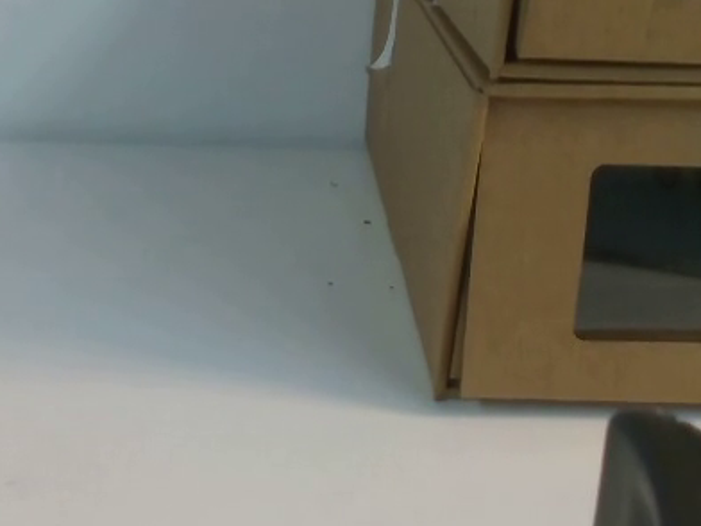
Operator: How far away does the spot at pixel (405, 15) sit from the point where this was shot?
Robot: Around 55.1cm.
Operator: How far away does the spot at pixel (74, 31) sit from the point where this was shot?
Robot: Around 65.3cm.
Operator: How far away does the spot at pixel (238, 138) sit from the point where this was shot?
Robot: Around 69.6cm.
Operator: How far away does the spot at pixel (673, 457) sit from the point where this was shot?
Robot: Around 10.5cm.
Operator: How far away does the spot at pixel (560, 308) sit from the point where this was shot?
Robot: Around 43.2cm.
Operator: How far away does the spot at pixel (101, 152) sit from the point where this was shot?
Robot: Around 67.8cm.
